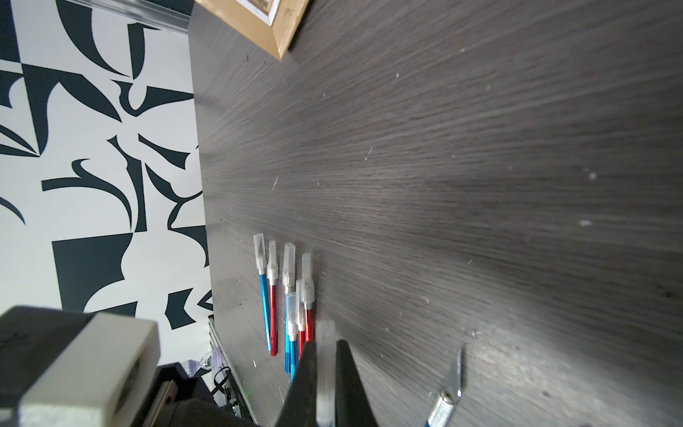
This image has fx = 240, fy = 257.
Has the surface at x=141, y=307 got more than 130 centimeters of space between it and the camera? no
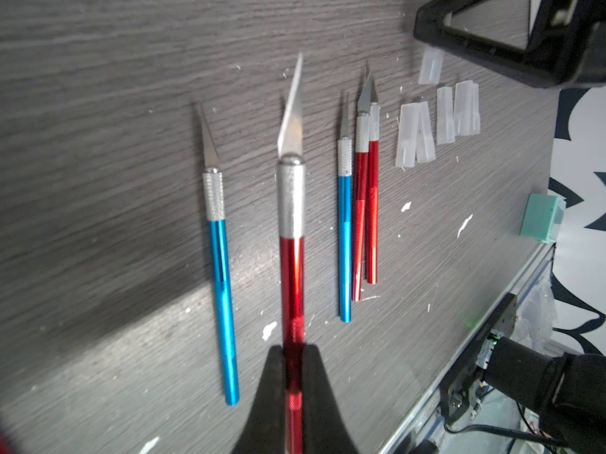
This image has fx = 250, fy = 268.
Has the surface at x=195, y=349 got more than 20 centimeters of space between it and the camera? no
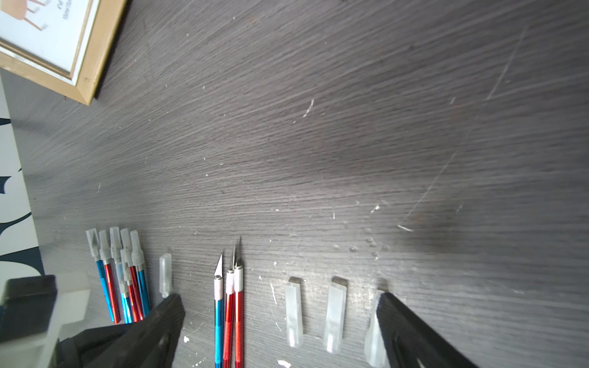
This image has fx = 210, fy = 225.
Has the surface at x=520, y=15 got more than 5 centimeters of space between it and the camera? yes
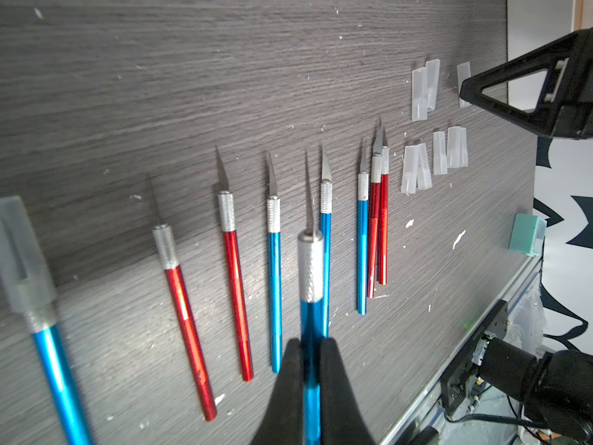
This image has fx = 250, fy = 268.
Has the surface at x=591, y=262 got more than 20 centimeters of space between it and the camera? yes
